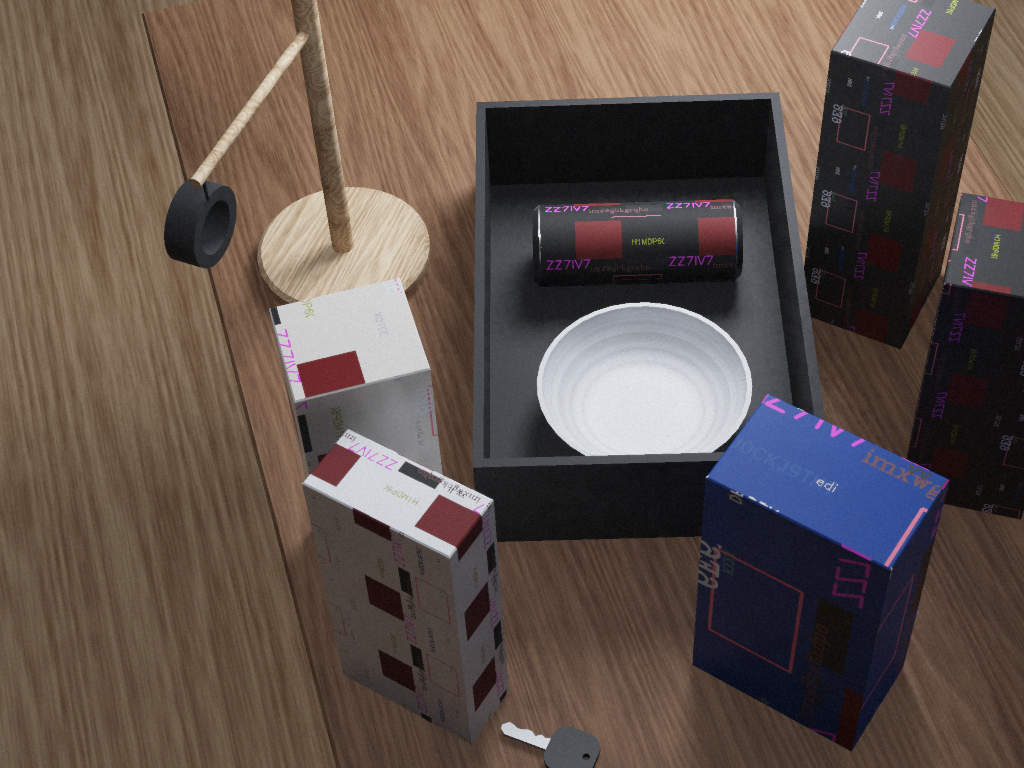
From the camera's point of view, which is nearer: the can or the roll of tape? Answer: roll of tape
Set the gripper width for the can: how wide is it (meters)? Round it. Answer: 0.05
Tell me how far it is between the key @ <559, 746> and the can @ <637, 243>. Measure in meters. Round it. Answer: 0.34
real length of the can (meters)? Round it. Answer: 0.13
how far away is the box @ <892, 160> from the camera in this shot
Measure in meters. Round it. Answer: 1.06
